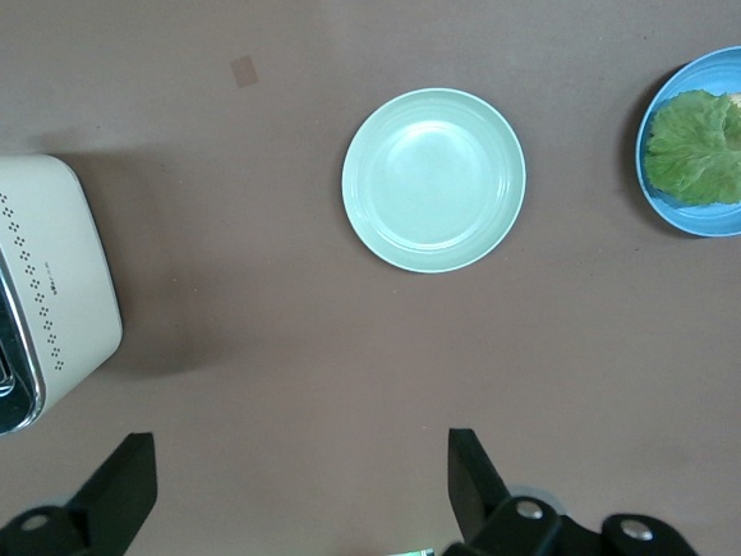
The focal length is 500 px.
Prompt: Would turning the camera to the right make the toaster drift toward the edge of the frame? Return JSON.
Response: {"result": "yes"}

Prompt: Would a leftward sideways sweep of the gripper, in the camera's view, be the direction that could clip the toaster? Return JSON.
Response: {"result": "yes"}

